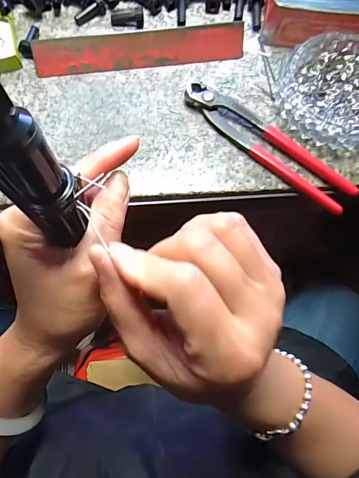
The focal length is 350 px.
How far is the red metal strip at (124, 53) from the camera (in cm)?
38.5
